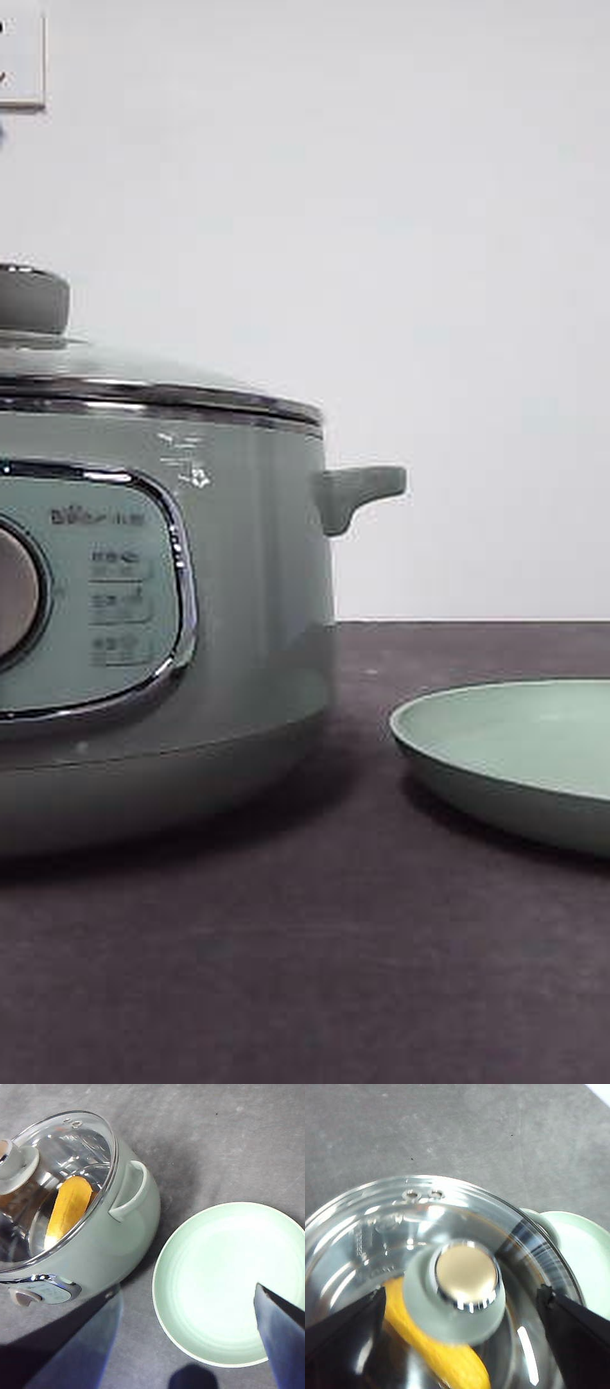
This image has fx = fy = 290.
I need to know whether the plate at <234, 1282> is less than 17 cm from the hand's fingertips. no
